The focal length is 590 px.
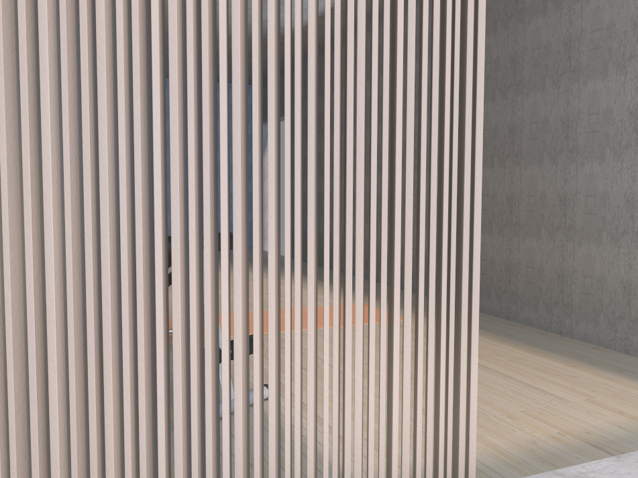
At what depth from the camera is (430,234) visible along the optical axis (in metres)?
1.29

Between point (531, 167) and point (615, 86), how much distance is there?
80cm

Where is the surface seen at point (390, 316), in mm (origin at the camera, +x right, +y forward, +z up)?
(156, 1293, -169)

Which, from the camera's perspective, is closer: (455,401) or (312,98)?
(312,98)

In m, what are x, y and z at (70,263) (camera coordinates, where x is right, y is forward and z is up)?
(-0.42, 1.00, -0.04)

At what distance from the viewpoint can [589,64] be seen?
12.0 ft

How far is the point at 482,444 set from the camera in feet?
7.25

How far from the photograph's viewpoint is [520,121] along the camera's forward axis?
4209 mm

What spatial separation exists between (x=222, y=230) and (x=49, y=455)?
0.50m

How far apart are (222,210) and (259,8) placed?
39 centimetres

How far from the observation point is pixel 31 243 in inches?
38.4

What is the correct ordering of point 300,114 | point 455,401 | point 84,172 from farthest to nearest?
point 455,401 → point 300,114 → point 84,172

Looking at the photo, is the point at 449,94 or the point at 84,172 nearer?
the point at 84,172

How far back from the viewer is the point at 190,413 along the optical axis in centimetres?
111

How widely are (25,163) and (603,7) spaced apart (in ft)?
11.8

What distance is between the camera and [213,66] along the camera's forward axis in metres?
1.10

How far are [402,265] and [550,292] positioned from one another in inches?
74.8

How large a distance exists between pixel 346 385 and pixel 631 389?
2.19 meters

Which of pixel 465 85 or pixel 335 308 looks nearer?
pixel 335 308

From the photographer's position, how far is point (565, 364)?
10.7 feet

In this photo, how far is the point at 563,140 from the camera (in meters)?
3.85

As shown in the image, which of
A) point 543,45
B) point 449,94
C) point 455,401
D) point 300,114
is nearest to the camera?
point 300,114

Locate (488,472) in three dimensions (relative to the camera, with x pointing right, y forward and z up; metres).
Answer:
(0.56, 1.99, -0.78)
